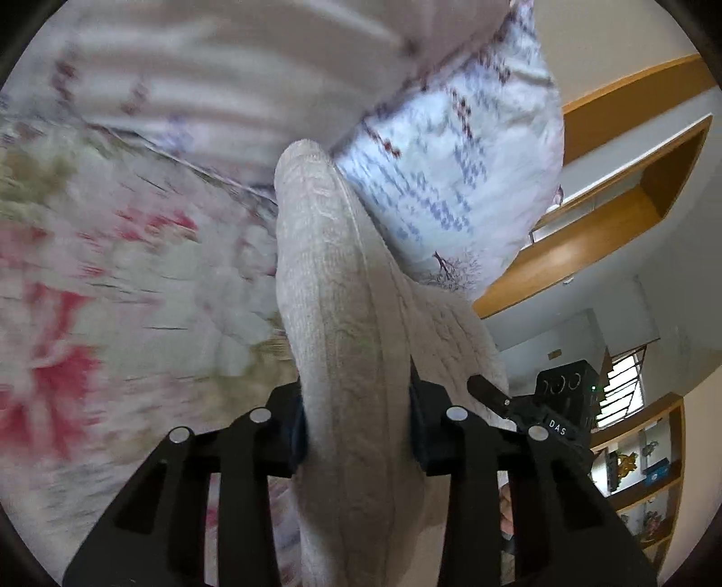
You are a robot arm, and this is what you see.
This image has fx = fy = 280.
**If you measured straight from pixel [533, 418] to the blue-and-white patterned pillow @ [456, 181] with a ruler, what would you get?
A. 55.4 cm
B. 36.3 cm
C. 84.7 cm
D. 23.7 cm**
D. 23.7 cm

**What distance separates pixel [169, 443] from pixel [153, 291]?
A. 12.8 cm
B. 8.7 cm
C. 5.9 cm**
B. 8.7 cm

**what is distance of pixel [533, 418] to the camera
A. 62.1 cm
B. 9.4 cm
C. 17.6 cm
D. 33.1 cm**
C. 17.6 cm

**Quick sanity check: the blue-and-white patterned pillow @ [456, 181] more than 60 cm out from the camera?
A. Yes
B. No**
B. No

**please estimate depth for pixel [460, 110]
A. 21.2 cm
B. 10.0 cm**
A. 21.2 cm

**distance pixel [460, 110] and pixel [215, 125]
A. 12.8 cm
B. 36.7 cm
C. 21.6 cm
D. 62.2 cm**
C. 21.6 cm

